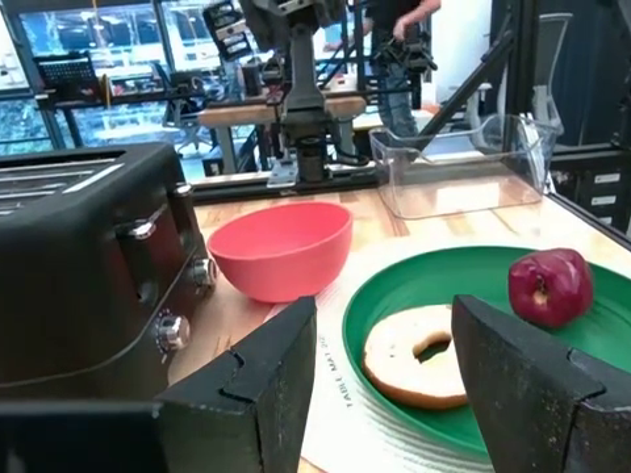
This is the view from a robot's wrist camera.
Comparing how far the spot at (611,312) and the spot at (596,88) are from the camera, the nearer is the spot at (611,312).
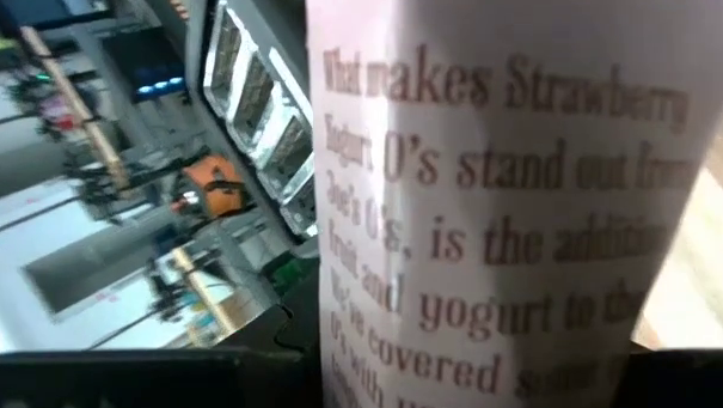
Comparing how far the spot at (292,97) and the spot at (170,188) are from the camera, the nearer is the spot at (292,97).
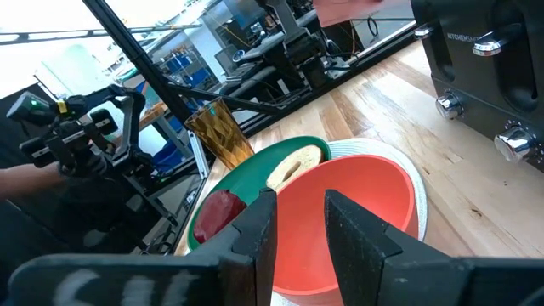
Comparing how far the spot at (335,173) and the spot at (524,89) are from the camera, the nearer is the spot at (524,89).
